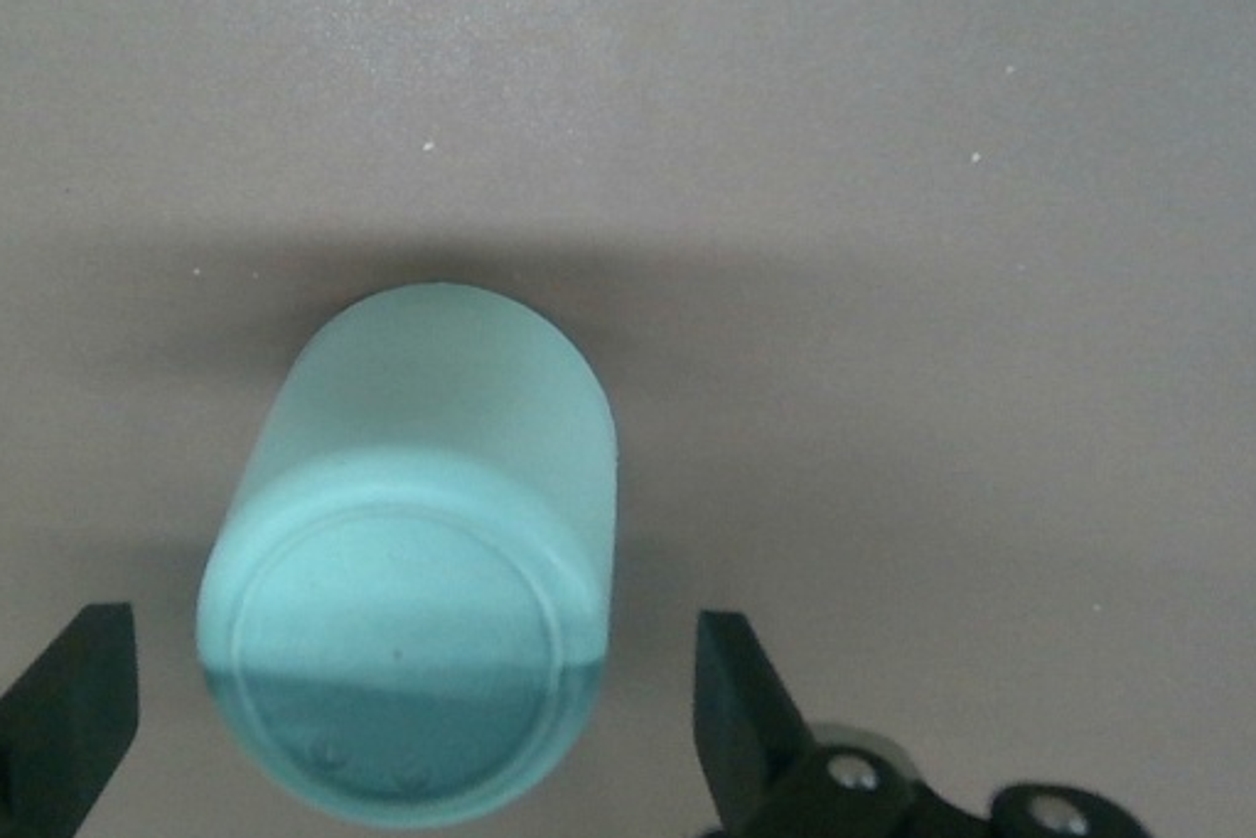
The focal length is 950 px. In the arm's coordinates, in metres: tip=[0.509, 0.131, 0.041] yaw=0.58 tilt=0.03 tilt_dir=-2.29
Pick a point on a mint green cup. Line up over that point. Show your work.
Mint green cup: pixel (409, 618)
Where the gripper would land: (425, 635)
Error right in the image ≈ 0.002 m
Error up in the image ≈ 0.023 m
Image right, in the arm's axes = (cos(yaw), sin(yaw)) = (cos(0.58), sin(0.58)) = (0.836, 0.548)
Image up, in the arm's axes = (-sin(yaw), cos(yaw)) = (-0.548, 0.836)
Move = error right × image right + error up × image up = 0.002 × (0.836, 0.548) + 0.023 × (-0.548, 0.836) = (-0.011, 0.020) m
Goal = tip + move = (0.509, 0.131) + (-0.011, 0.020) = (0.498, 0.151) m
Length of the move = √((-0.011)² + 0.020²) = 0.023 m
Lined up to begin with (within 0.02 m)? 0.023 ≥ 0.02, so no
